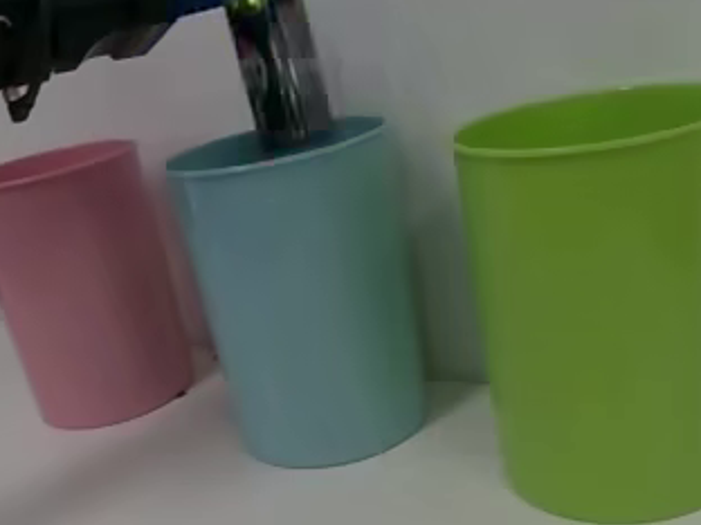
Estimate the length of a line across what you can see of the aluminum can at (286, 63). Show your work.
True size ≈ 4.7 cm
Edge pixels: (241, 75), (315, 56)
Size in the image = √((315 − 241)² + (75 − 56)²) = 76 px
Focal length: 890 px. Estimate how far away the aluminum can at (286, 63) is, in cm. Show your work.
Depth = focal length × true size / size in the image = 890 × 4.7 / 76 = 55.0 cm
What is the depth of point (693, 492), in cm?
47.6
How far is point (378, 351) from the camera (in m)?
0.580
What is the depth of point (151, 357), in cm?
74.8
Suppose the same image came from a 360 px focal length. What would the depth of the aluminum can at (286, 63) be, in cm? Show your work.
Depth = focal length × true size / size in the image = 360 × 4.7 / 76 = 22.3 cm
